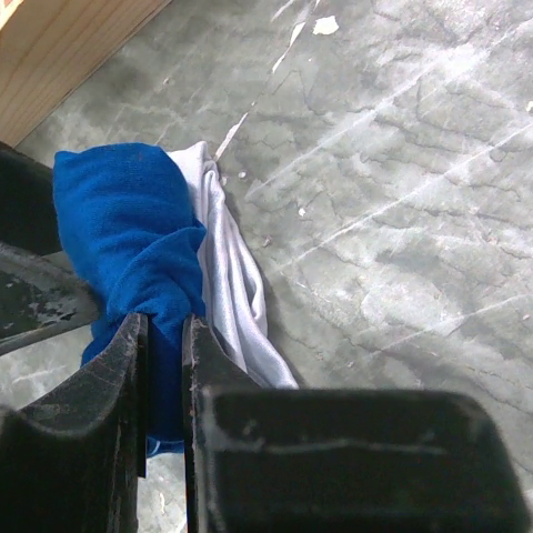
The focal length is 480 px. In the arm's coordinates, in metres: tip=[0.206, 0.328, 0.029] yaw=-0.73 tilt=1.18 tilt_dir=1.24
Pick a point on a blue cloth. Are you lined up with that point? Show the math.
Blue cloth: pixel (132, 233)
Going straight down, the gripper lands at: (228, 326)
Error right in the picture ≈ -0.002 m
Error up in the picture ≈ 0.026 m
Picture right, in the arm's axes = (cos(yaw), sin(yaw)) = (cos(-0.73), sin(-0.73)) = (0.745, -0.667)
Picture up, in the arm's axes = (-sin(yaw), cos(yaw)) = (0.667, 0.745)
Move = error right × picture right + error up × picture up = -0.002 × (0.745, -0.667) + 0.026 × (0.667, 0.745) = (0.016, 0.021) m
Target = tip + move = (0.206, 0.328) + (0.016, 0.021) = (0.222, 0.349) m
Distance to move = √(0.016² + 0.021²) = 0.026 m
Lined up (within 0.02 m)? 0.026 ≥ 0.02, so no
